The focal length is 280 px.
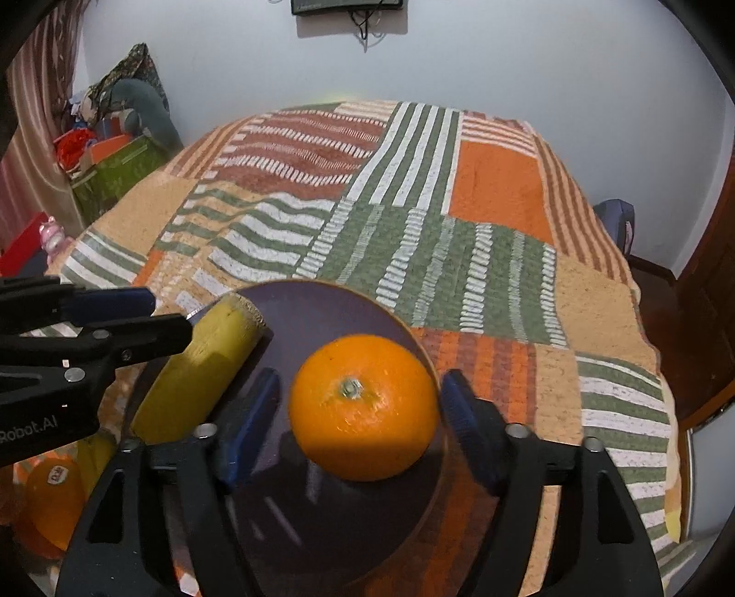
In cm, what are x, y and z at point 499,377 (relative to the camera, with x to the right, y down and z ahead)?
(8.5, 4.4, 15.3)

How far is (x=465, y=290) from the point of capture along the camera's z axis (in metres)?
0.21

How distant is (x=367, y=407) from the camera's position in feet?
0.31

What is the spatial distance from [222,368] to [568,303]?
270mm

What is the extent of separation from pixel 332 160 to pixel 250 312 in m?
0.24

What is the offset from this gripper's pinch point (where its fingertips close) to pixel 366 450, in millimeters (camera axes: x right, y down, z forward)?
(2, 17, -34)

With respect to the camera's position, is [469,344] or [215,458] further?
[469,344]

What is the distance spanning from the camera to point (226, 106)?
955 millimetres

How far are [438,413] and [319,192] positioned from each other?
0.819 feet

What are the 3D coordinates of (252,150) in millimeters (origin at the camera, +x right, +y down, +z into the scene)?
(-134, -195, 302)

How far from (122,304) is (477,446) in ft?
0.56

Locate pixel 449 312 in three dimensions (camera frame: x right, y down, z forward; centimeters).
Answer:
(6.6, 0.6, 20.1)

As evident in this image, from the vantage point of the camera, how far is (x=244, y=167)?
11.37 inches

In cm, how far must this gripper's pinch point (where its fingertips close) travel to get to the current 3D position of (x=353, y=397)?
3.2

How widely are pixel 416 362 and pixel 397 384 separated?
1.6 cm

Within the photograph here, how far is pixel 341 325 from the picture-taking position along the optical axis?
17.1cm

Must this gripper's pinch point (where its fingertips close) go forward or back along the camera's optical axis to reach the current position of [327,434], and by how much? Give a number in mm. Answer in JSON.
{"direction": "back", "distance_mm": 32}

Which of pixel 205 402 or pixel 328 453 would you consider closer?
pixel 328 453

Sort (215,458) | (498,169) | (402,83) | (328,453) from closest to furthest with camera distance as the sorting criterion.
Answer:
(215,458) → (328,453) → (498,169) → (402,83)

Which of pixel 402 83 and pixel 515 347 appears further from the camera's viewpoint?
pixel 402 83

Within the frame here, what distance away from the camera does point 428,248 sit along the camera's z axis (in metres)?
0.23

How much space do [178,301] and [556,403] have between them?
0.901 ft

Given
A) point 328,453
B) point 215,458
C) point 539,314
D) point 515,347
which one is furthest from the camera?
point 539,314

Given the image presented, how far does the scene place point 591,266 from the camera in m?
0.22

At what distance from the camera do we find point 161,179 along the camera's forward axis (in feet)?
0.96

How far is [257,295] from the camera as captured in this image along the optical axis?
18.9cm

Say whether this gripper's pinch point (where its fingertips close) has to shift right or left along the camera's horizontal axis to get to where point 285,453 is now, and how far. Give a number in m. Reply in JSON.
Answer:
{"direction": "left", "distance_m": 0.039}
